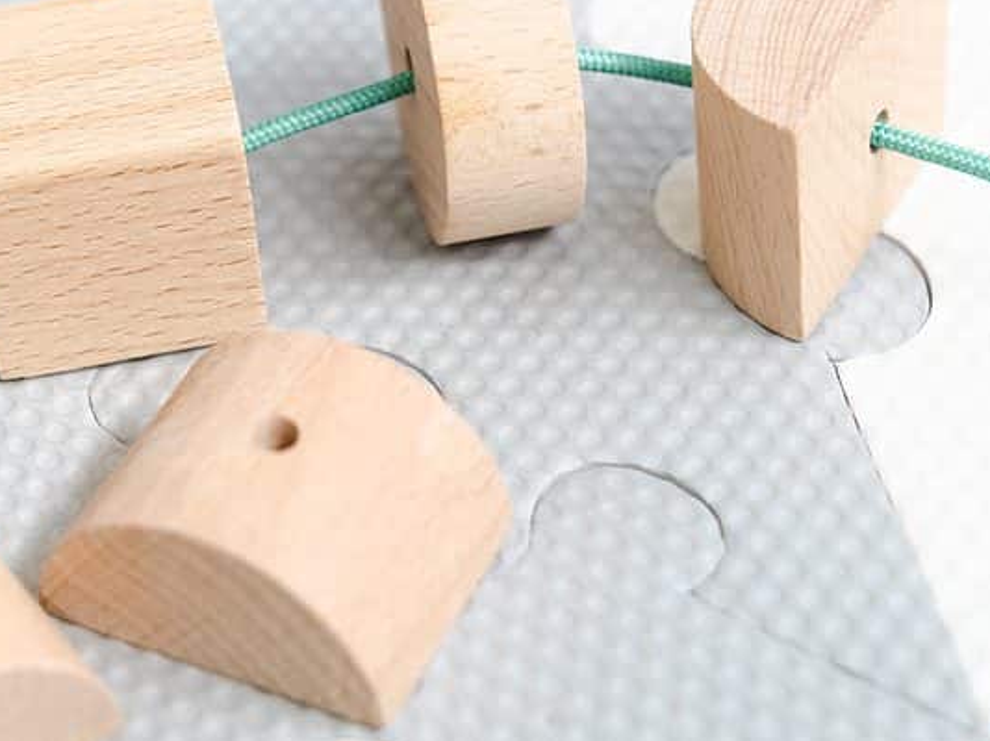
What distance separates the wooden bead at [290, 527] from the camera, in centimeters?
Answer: ~27.2 centimeters
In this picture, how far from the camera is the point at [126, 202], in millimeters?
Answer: ~294 millimeters
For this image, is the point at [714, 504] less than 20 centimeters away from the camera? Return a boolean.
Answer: False
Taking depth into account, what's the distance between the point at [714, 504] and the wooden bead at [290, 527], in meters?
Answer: ~0.038 meters
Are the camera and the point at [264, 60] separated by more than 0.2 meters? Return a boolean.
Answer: True
